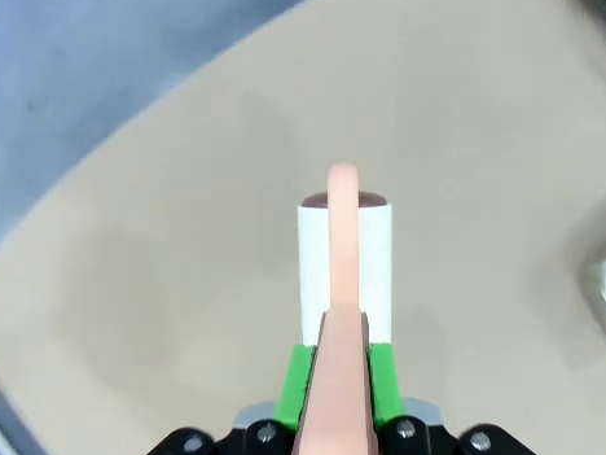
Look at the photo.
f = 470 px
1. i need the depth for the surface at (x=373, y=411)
That's 12 cm.
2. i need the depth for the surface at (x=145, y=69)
That's 125 cm.
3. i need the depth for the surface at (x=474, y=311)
That's 40 cm.
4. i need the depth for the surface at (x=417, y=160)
That's 40 cm.
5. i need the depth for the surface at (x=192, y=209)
That's 40 cm.
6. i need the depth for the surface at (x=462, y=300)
That's 40 cm.
